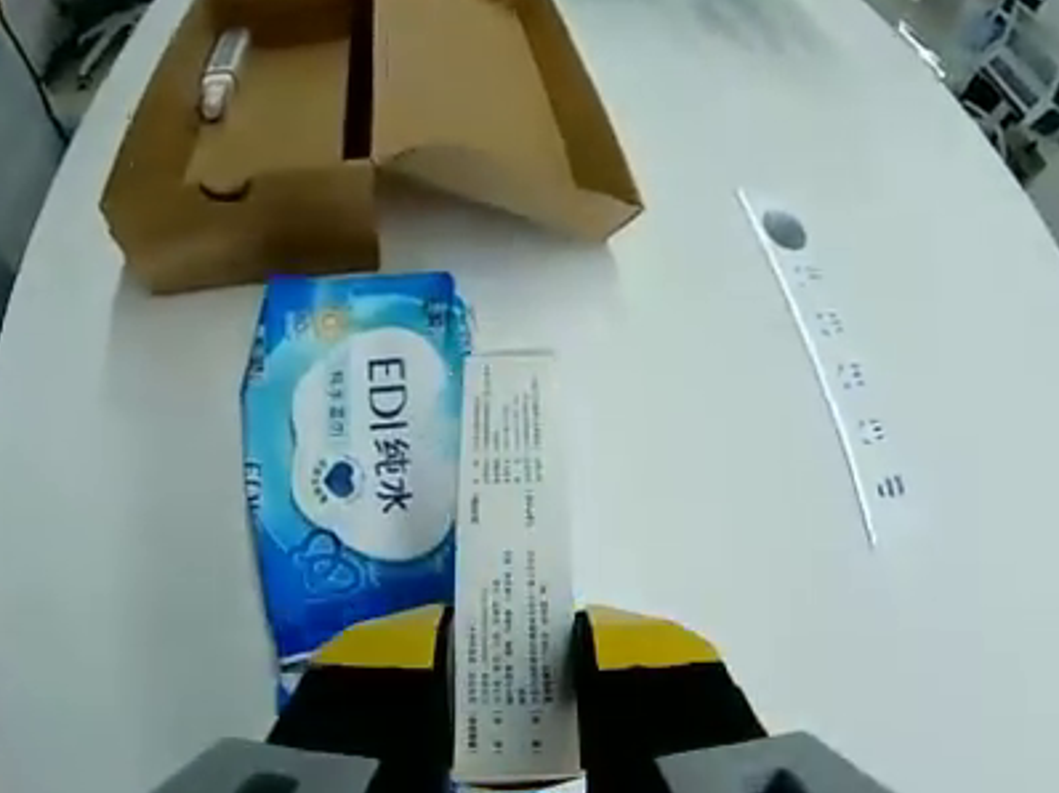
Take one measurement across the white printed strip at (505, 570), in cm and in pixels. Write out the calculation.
True size ≈ 2.6 cm
Edge pixels: (456, 570), (570, 570)
Size in the image = 570 − 456 = 114 px
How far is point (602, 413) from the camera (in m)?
0.306
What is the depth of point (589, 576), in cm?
26.4
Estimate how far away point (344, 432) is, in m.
0.245
